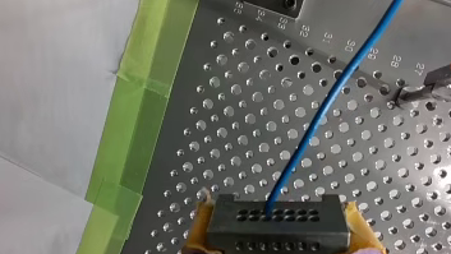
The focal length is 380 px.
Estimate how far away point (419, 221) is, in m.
0.33
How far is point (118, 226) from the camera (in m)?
0.36
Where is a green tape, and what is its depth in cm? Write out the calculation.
Location: (162, 23)
Endpoints: (102, 142), (151, 156)
Size in the image = sqrt((151 - 102)**2 + (156 - 142)**2) = 51 px
Physical size ~ 4.7 cm
Depth = focal length * physical size / size in the image = 380 * 4.7 / 51 = 35.0 cm
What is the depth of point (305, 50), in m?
0.33
